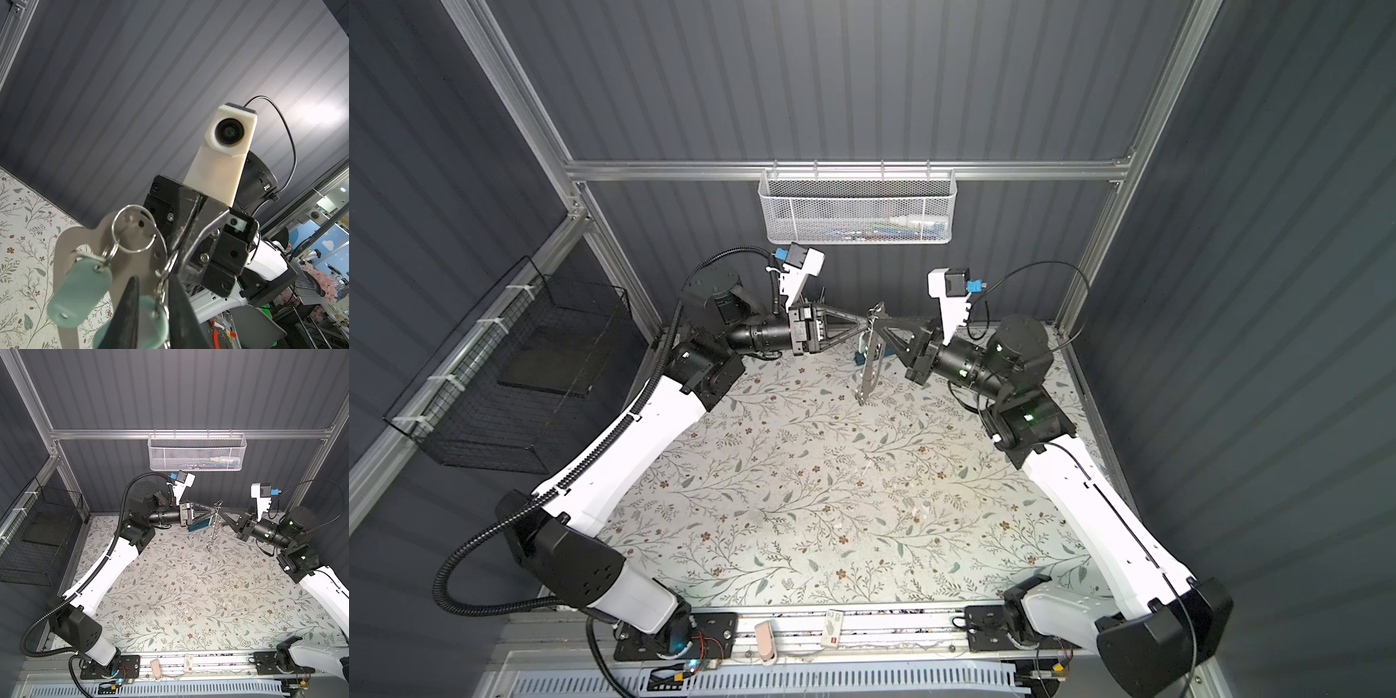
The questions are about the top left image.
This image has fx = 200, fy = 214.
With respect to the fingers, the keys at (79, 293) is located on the left.
